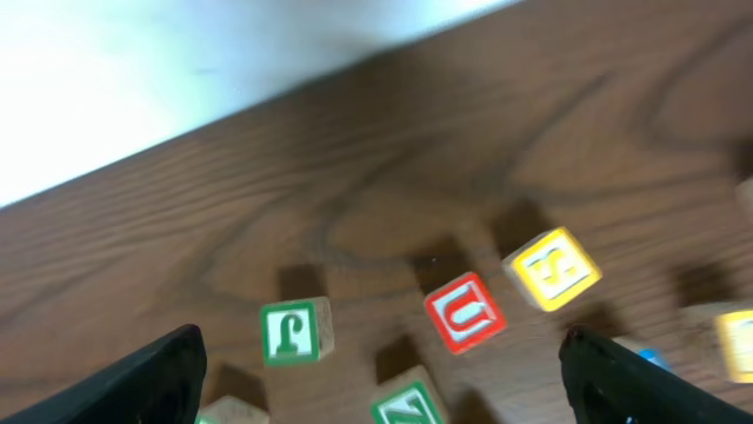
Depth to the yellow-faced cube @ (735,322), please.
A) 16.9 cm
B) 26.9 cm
A)
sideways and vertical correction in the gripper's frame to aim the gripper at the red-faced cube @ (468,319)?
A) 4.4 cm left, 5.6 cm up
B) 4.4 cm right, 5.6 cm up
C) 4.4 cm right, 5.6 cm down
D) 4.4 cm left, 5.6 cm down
C)
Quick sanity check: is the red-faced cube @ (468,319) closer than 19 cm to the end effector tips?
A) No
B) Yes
B)
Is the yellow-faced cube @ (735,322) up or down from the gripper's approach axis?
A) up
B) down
B)
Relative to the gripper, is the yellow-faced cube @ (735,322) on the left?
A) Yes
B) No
B)
